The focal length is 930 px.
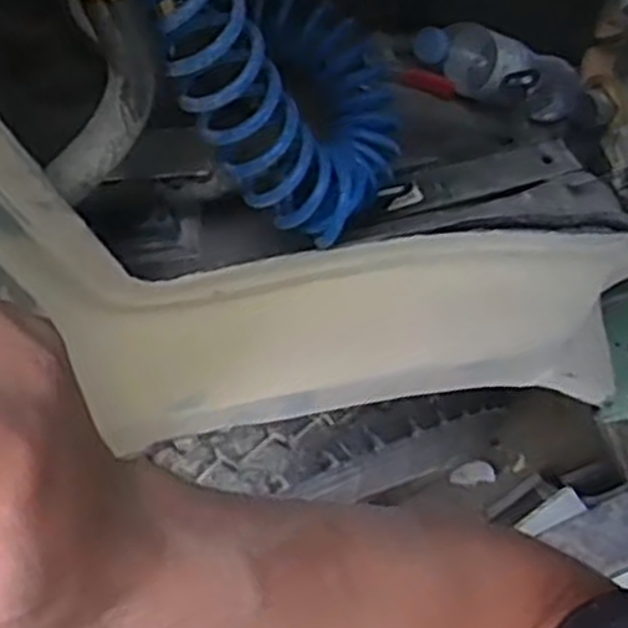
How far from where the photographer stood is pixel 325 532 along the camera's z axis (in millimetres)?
353

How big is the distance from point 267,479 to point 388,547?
90.0 centimetres

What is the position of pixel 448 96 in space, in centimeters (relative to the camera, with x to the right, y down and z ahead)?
(12.0, -19.4, 81.7)

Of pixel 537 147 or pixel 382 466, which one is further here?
pixel 382 466

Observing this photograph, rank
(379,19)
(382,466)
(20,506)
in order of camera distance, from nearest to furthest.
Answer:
(20,506) < (379,19) < (382,466)

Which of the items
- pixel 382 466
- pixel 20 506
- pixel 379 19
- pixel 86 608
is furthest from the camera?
pixel 382 466

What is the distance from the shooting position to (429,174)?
0.780 meters

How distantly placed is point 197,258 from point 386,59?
0.252 m

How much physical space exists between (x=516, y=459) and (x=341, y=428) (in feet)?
3.380

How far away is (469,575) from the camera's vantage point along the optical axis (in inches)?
15.05

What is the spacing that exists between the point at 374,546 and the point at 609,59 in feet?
2.249

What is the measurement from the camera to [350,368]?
716mm

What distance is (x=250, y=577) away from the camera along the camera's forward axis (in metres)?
0.320

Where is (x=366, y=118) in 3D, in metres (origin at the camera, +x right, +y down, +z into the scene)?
(0.038, -0.141, 0.663)

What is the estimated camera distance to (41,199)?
44.9cm

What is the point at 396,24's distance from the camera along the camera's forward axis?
81.3 centimetres

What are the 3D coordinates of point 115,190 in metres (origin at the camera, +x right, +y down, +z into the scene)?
(-0.136, -0.085, 0.644)

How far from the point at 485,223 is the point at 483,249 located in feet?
0.127

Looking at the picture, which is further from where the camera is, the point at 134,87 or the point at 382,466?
the point at 382,466

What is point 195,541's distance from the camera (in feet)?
1.017

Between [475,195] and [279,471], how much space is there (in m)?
0.595

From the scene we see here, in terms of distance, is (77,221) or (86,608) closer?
(86,608)

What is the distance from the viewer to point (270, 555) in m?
0.327
